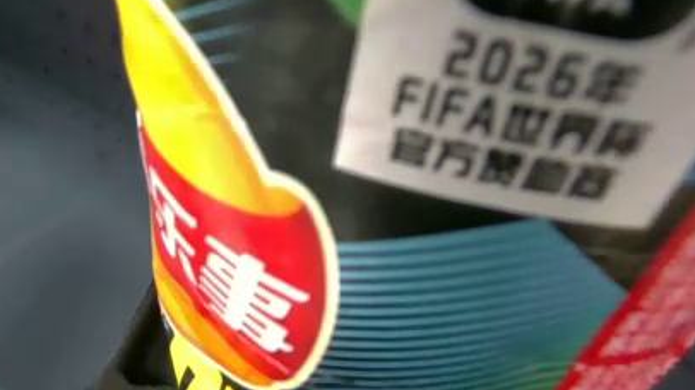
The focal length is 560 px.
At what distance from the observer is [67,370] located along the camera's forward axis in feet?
0.94

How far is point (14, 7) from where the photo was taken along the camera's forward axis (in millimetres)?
384

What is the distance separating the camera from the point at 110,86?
0.37 metres

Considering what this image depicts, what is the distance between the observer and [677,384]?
0.26m

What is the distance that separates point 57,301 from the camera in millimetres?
320

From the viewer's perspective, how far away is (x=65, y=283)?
1.090 ft

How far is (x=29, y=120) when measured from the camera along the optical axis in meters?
0.42
